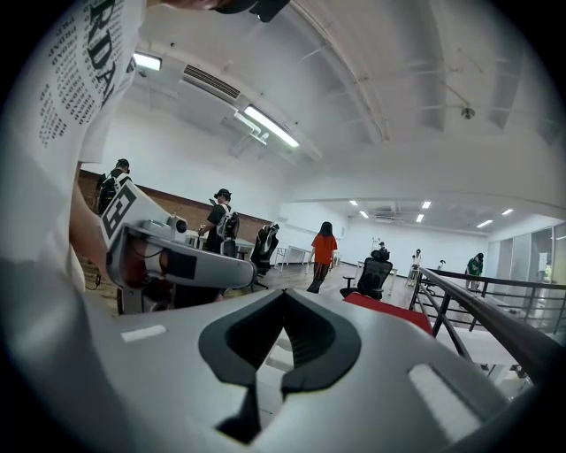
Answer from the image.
which is nearer, the point at 200,151 or the point at 279,115
Answer in a sentence.
Answer: Measured from the camera, the closer of the point at 200,151 and the point at 279,115 is the point at 279,115.
Could you estimate how far the point at 264,243 is from the camera? Answer in a sentence.
Answer: The distance between the lens and the point at 264,243 is 2.35 m.
More than 3 m between the camera and the point at 335,209? (Y/N)
Answer: Y
Quick check: how far is the point at 233,195 from the point at 279,115? Answer in a sentence.
Answer: A string stretched from the point at 233,195 to the point at 279,115 would measure 2.00 m.
From the camera's viewpoint, is the point at 385,171 closer in than the point at 233,195? (Y/N)
Answer: Y
the depth at the point at 302,158? Answer in a sentence.
Answer: From the lens, the point at 302,158 is about 3.33 m away.
